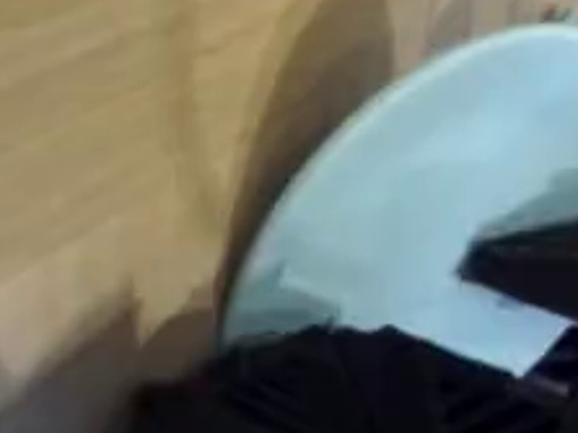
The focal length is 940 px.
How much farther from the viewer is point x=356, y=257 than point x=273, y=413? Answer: 3.8 cm more distance.
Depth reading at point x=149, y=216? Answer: About 14.1 cm from the camera.
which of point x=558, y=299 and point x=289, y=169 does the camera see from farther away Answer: Point x=558, y=299 sits farther back.
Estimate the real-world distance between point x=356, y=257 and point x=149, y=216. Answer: roughly 6.6 cm
